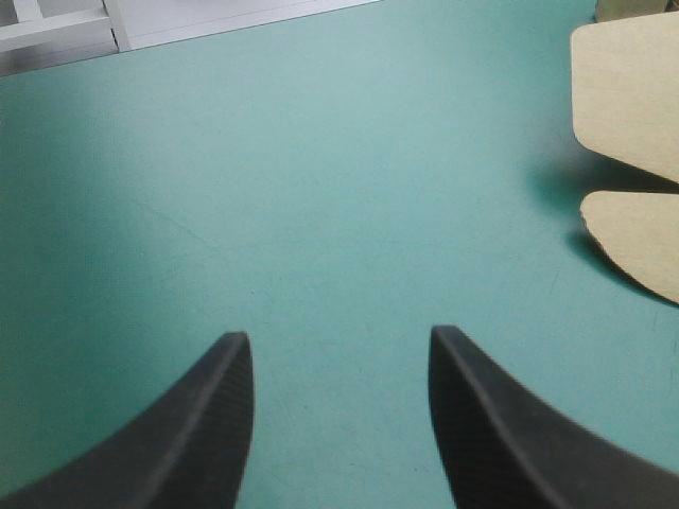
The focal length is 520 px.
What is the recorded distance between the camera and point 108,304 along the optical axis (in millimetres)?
359

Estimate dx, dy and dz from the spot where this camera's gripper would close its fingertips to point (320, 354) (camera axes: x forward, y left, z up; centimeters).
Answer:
(21.5, 1.1, -4.9)

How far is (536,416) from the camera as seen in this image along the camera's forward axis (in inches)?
3.14

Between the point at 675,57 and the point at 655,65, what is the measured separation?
1.3cm

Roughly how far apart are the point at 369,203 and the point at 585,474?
1.207 feet

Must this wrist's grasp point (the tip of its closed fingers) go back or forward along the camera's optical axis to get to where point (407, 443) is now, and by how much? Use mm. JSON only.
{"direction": "forward", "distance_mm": 179}

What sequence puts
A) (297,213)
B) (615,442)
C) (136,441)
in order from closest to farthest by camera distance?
(136,441), (615,442), (297,213)

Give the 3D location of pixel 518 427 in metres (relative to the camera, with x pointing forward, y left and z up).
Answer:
(0.076, -0.026, -0.029)

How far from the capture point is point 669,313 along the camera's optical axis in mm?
356

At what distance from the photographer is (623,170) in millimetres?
455

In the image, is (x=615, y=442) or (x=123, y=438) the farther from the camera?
(x=615, y=442)

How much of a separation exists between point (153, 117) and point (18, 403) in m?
0.283

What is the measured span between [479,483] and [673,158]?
35.7 cm

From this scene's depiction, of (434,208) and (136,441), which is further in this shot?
(434,208)

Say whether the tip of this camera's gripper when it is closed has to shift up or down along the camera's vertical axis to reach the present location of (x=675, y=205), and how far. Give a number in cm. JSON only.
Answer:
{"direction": "up", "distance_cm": 4.7}

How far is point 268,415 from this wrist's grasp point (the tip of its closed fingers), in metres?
0.208

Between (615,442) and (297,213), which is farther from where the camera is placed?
(297,213)

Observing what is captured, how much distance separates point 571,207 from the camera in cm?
42.5

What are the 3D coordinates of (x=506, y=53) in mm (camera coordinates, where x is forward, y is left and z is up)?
(587, -190, 195)

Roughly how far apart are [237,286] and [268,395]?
0.278ft

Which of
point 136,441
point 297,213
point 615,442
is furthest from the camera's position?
point 297,213

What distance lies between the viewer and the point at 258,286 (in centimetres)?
37.0

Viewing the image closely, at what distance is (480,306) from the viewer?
0.360 m

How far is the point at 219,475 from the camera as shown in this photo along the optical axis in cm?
9.2

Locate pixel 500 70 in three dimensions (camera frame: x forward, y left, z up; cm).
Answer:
(56.3, -17.6, 16.9)

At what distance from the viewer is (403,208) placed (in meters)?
0.424

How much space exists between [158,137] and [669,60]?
1.344 feet
